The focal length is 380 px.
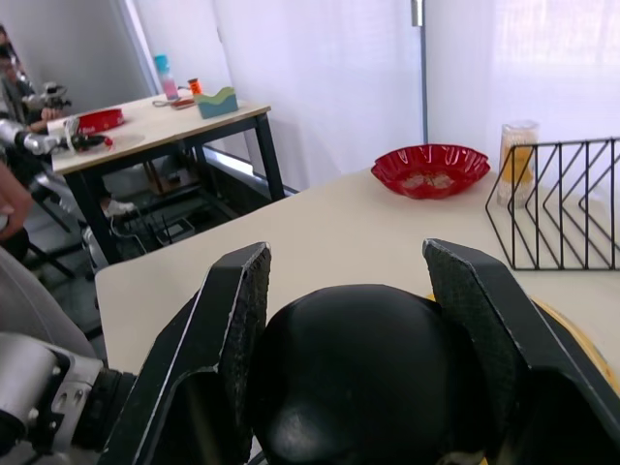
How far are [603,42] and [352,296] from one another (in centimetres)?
81.6

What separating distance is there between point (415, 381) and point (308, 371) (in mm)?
18

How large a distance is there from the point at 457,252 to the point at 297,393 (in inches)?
1.74

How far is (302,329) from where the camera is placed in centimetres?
7.4

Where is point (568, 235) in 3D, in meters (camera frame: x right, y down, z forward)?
(0.389, 0.009, 0.561)

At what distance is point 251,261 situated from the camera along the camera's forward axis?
8.0cm

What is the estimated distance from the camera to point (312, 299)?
0.082 metres

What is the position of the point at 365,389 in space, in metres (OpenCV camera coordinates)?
(0.010, 0.027, 0.063)

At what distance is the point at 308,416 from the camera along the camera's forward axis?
0.064 meters

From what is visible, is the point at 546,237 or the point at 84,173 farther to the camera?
the point at 84,173

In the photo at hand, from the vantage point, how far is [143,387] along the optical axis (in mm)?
57

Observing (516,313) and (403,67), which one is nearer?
(516,313)

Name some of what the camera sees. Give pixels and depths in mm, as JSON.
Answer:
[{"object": "rounded black handle", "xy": [368, 379], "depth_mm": 64}]

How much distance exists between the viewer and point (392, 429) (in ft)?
0.198

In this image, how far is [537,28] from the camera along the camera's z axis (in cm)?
71.5

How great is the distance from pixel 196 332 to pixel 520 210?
27.37 inches

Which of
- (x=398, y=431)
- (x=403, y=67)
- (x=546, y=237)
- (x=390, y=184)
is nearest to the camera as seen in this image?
(x=398, y=431)

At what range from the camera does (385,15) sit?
3.352 feet
